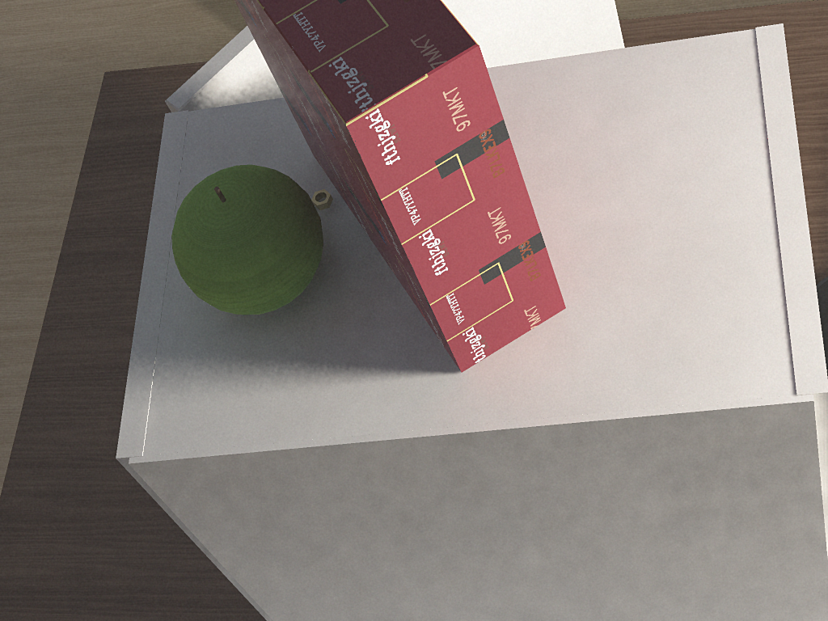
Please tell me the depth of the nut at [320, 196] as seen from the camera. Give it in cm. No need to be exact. 86 centimetres.
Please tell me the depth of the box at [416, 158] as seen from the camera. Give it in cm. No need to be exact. 65 centimetres.
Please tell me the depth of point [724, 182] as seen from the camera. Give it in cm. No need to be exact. 80 centimetres.
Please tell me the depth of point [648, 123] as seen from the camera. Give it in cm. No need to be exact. 83 centimetres.
